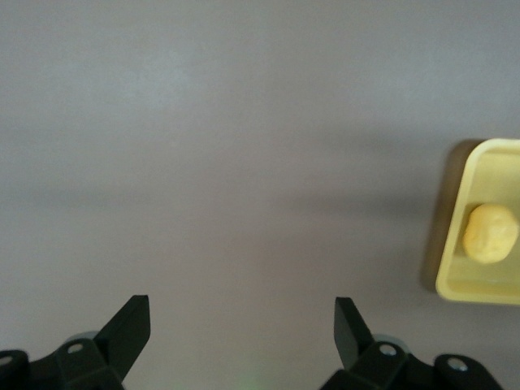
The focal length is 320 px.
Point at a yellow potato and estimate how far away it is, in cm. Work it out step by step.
Location: (490, 237)
Edge pixels: (482, 262), (500, 204)
Apparent span = √((500 − 482)² + (262 − 204)²) = 61 px
Physical span ≈ 9.0 cm
Distance = focal length × physical span / apparent span = 320 × 9.0 / 61 = 47.2 cm
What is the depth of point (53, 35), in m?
0.438
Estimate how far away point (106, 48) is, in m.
0.440
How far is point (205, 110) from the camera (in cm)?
45.7
